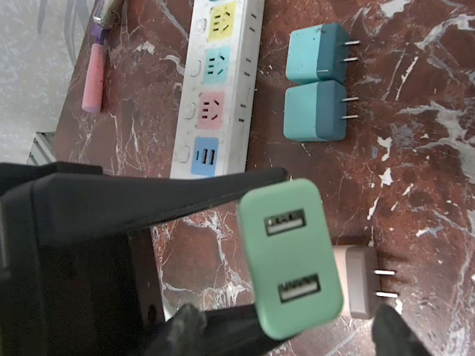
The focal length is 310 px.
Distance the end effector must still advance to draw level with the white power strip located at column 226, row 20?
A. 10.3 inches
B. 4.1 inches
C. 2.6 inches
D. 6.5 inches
A
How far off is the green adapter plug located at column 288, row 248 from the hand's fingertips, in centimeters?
2.1 centimeters
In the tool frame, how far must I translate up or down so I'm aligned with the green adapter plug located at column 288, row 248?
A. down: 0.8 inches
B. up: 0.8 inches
B
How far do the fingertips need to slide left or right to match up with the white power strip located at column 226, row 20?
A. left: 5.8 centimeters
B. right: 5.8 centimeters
A
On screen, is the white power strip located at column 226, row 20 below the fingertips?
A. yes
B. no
B
